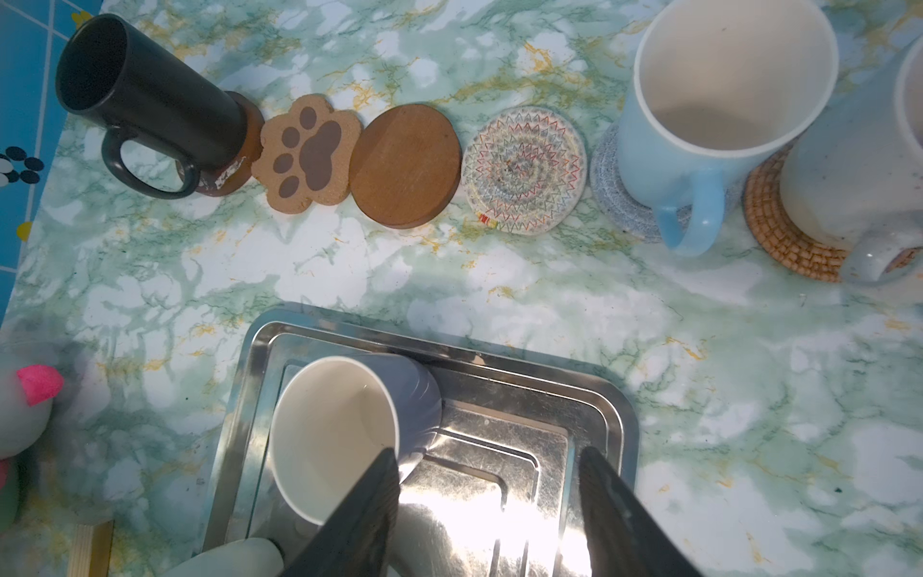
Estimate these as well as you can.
Input: To guide a person at the camera from the light blue mug at [735, 63] to the brown disc at [405, 165], do I say go left or right?
a) right b) left
Output: b
Input: If this photo were flipped left-to-right, on which side would the light blue mug at [735, 63] appear, right or left?
a) left b) right
Output: a
Input: If the black mug at [123, 82] were dragged vertically to the bottom of the photo, would the bottom-left quarter contain it?
a) yes b) no
Output: a
Input: Reading the image from its left edge, does the brown disc at [405, 165] come later than the black mug at [123, 82]?
a) yes b) no
Output: a
